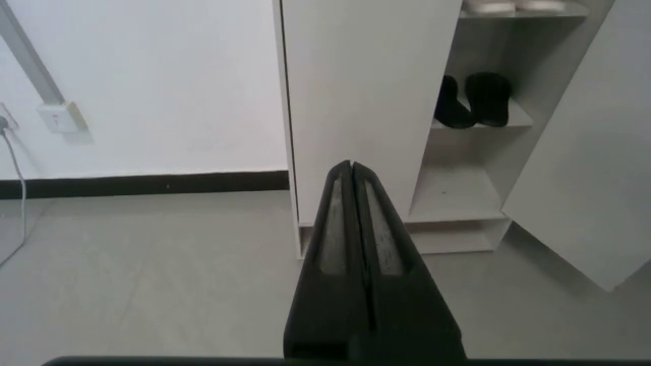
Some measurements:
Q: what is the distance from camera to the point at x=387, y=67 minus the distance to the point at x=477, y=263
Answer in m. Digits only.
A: -0.337
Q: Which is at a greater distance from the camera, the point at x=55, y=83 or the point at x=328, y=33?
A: point at x=55, y=83
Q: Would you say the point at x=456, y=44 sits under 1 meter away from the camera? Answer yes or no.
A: yes
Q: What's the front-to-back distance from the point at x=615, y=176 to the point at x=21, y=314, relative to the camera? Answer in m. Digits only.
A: 0.190
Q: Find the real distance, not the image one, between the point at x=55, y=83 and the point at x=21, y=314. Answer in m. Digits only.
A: 0.503
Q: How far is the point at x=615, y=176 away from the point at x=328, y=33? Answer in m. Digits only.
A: 0.496
